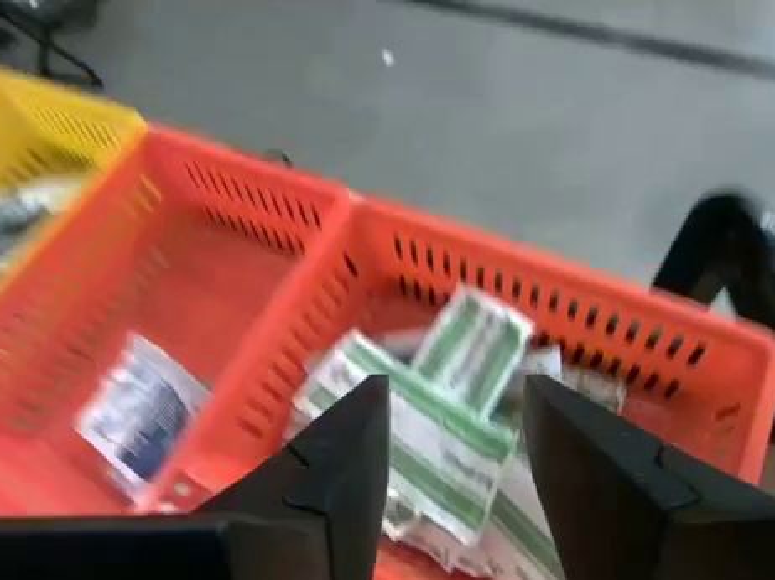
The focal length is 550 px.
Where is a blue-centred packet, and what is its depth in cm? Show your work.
Pixel: (136, 403)
Opposite edges: (107, 462), (173, 361)
Apparent span = √((173 - 107)² + (462 - 361)²) = 121 px
Actual span ≈ 4.8 cm
Depth = focal length · actual span / apparent span = 550 · 4.8 / 121 = 21.8 cm
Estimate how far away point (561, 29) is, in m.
1.586
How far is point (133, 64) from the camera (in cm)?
177.0
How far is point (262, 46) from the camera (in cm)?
173.4
